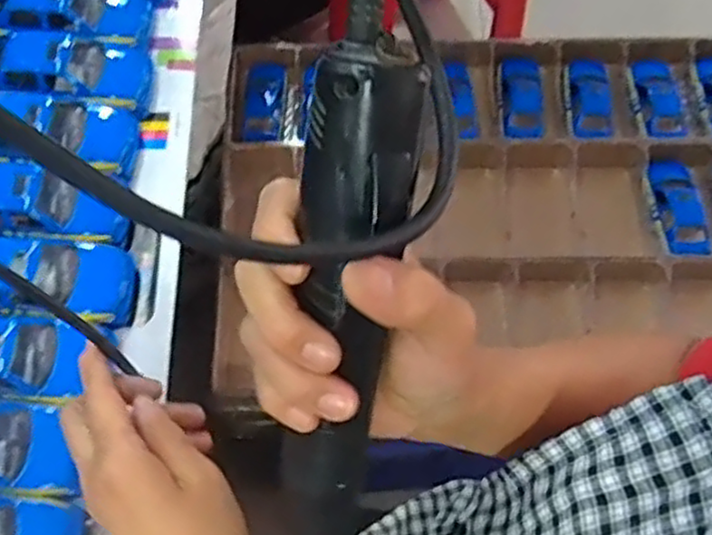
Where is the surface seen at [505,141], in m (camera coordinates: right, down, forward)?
(0.173, -0.146, 0.891)

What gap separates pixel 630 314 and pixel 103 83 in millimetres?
624

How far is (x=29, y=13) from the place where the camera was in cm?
50.6

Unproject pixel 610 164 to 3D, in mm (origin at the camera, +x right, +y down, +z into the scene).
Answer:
(295, -119, 897)

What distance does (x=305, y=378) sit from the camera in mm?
260

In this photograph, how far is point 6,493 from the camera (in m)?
0.39

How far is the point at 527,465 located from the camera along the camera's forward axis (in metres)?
0.34

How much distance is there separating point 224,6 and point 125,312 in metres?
0.39

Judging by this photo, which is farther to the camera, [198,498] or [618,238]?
[618,238]

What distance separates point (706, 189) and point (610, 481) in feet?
2.24

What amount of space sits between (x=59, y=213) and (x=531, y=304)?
1.820ft

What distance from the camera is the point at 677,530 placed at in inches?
10.70

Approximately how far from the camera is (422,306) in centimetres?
23.1

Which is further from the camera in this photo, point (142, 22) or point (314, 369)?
point (142, 22)

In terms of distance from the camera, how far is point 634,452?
0.30 metres

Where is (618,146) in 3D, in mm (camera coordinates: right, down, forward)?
(302, -139, 893)

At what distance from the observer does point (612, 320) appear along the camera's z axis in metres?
0.85

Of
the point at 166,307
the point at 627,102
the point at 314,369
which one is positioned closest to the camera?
the point at 314,369

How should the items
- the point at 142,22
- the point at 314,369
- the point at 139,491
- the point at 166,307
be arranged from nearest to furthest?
1. the point at 314,369
2. the point at 139,491
3. the point at 166,307
4. the point at 142,22

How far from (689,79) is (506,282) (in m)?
0.36

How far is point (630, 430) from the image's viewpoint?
302 mm

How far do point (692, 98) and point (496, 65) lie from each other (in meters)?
0.24

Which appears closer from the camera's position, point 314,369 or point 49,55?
point 314,369
